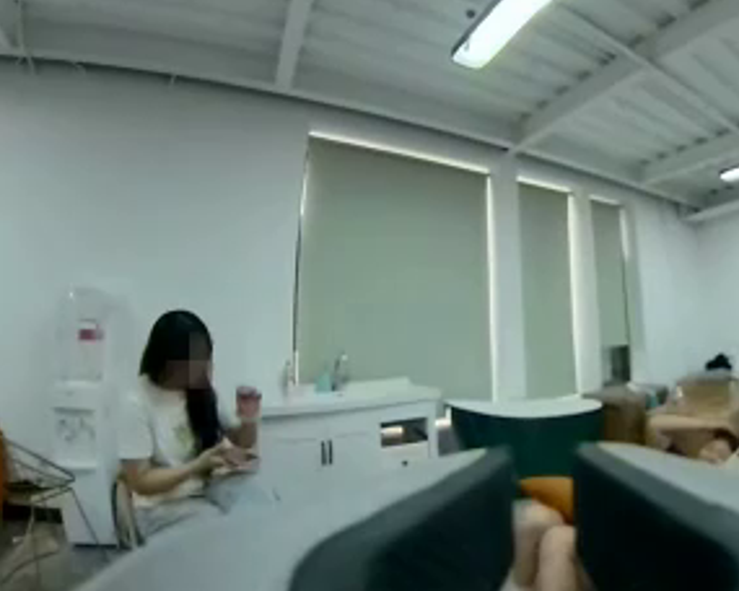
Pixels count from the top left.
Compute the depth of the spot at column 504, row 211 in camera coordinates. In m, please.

3.037

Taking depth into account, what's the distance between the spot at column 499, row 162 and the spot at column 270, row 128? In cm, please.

180.5

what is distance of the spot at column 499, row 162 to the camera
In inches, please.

121.2

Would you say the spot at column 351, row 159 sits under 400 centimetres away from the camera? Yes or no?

yes

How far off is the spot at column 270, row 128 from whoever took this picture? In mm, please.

2622

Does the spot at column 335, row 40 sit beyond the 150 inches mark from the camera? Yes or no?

no

